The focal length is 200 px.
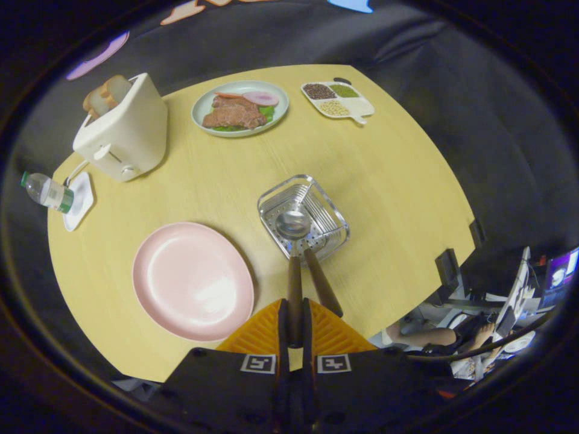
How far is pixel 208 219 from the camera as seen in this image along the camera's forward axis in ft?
0.992

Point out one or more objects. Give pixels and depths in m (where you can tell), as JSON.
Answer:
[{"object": "water bottle", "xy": [48, 192]}, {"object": "round wooden table", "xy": [391, 181], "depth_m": 0.375}, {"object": "spoon", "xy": [293, 225]}, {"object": "wire cutlery holder", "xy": [272, 199]}, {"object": "pink plate", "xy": [192, 279], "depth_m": 0.267}, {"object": "white toaster", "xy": [125, 132]}]

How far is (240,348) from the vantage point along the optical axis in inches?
2.93

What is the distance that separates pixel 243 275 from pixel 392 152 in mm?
435

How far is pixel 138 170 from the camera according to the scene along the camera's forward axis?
271 mm

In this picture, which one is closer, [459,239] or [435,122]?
[459,239]

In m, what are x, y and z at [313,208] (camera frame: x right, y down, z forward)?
(0.035, -0.015, 0.281)

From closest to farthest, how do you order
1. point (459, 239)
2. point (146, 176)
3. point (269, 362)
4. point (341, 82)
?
point (269, 362) → point (146, 176) → point (459, 239) → point (341, 82)

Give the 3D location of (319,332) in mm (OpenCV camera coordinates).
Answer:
(16, 73, 91)

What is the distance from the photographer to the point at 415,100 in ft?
1.895

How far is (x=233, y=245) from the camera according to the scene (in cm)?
29.8

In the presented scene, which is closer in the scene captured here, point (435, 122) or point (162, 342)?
point (162, 342)

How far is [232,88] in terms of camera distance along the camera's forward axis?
0.365 m

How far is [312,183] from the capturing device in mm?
234

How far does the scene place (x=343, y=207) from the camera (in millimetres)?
340

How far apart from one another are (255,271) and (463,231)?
0.517m

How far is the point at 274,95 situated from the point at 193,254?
1.355ft

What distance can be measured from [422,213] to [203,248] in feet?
1.428
